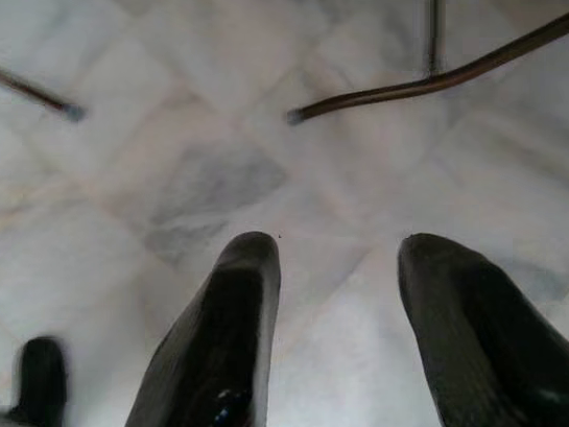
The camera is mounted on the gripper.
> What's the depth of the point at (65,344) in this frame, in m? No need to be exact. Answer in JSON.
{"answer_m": 0.63}
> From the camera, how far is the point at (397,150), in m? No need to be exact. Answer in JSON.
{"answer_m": 0.78}
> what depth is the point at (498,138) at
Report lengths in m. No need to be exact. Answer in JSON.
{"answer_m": 0.82}
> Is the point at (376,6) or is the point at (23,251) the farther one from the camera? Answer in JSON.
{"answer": "point at (376,6)"}
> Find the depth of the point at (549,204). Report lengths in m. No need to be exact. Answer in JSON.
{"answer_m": 0.81}
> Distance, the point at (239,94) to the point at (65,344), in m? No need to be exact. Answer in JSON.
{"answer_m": 0.51}
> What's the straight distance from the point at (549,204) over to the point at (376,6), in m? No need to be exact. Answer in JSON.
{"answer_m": 0.51}
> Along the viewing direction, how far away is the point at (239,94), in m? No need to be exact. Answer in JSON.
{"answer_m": 0.79}
